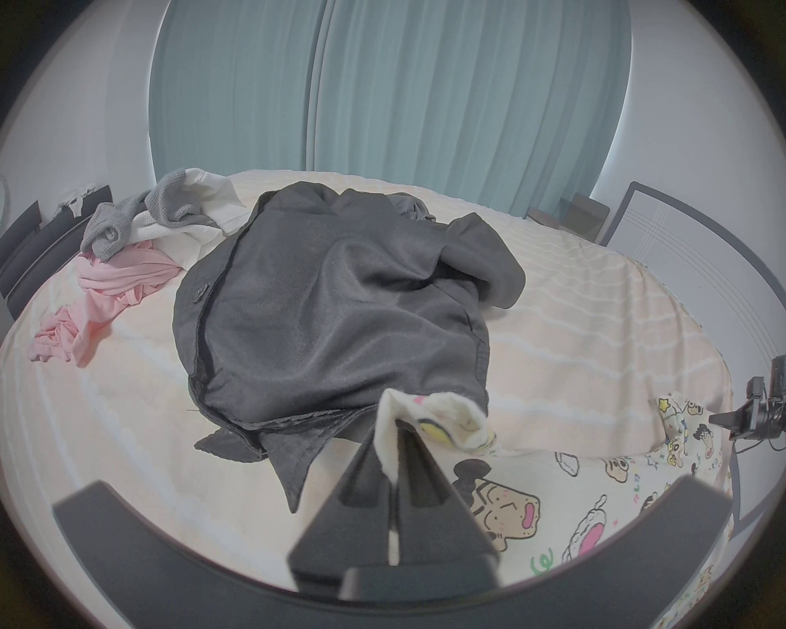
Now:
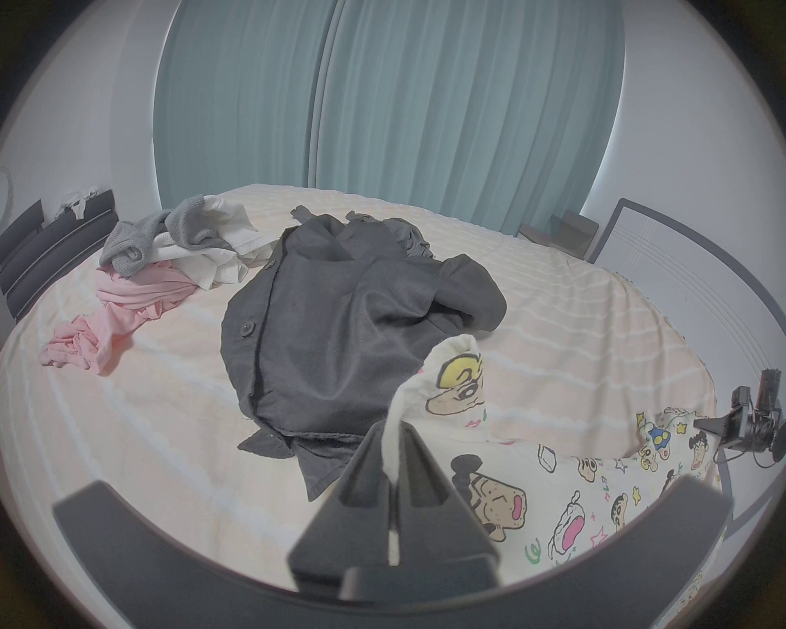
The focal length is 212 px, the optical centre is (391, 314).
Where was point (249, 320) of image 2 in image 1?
[205, 285]
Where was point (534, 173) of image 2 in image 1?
[541, 155]
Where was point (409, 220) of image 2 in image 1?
[412, 194]
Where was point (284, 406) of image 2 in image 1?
[236, 389]
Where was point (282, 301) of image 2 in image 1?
[246, 259]
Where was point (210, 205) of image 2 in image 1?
[192, 178]
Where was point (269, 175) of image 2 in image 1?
[268, 162]
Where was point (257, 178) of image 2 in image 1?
[256, 166]
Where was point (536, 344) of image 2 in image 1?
[556, 326]
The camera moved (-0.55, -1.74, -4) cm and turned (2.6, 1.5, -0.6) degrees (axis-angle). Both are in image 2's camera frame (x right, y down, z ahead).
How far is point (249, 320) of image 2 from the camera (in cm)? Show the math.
Match in image 1: (205, 285)
Lens distortion: too large to triangulate
Depth: about 13.1 cm
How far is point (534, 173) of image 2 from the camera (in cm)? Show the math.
Match in image 1: (541, 155)
Lens distortion: too large to triangulate
Depth: about 98.2 cm
